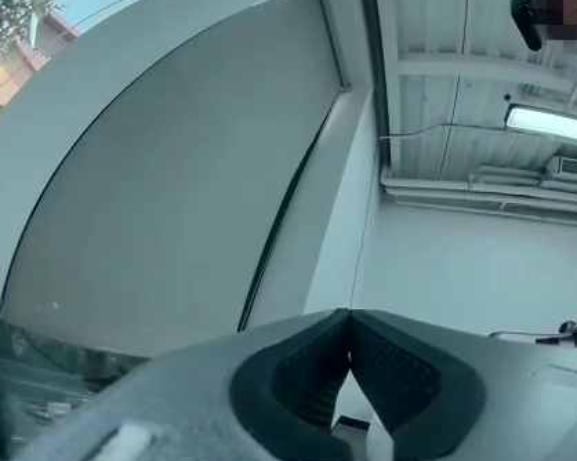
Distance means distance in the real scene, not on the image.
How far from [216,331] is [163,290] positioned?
10.40 inches

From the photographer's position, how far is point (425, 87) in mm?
1163

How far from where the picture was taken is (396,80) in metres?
1.09

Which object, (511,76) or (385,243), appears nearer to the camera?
(511,76)

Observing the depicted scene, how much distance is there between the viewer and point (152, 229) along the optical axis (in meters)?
0.48

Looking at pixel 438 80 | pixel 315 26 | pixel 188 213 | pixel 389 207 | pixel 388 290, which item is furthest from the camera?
pixel 389 207

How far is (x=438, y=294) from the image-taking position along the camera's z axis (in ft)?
5.54

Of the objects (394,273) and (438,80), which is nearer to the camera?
(438,80)

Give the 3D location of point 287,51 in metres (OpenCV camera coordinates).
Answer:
(-0.042, -0.738, 0.705)

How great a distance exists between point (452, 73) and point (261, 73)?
1.25 meters

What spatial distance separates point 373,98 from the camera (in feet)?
4.37

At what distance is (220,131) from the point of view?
1.893 feet

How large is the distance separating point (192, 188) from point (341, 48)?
1228 mm

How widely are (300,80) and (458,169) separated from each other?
6.388 feet

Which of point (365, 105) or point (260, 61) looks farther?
point (365, 105)

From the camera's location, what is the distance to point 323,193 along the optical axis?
0.91 meters

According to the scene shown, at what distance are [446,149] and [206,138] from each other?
209.5 cm

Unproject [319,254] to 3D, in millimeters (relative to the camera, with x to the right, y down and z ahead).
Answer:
(116, 94, 793)

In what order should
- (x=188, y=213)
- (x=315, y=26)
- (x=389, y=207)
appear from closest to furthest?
(x=188, y=213), (x=315, y=26), (x=389, y=207)

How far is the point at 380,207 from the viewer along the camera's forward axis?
229.9cm

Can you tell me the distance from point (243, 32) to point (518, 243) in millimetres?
2855

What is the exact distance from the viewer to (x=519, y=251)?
136.4 cm

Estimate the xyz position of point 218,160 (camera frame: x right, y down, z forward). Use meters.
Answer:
(-0.210, -0.199, 0.600)
